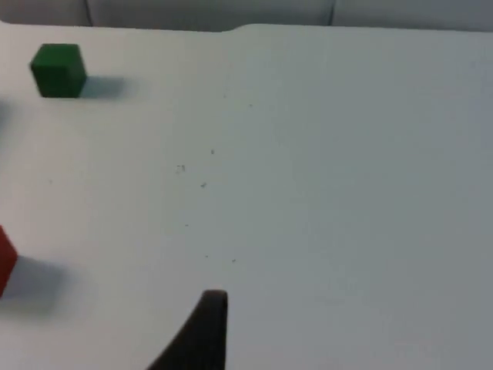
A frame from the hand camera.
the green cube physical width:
6.9 cm
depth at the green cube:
60.4 cm
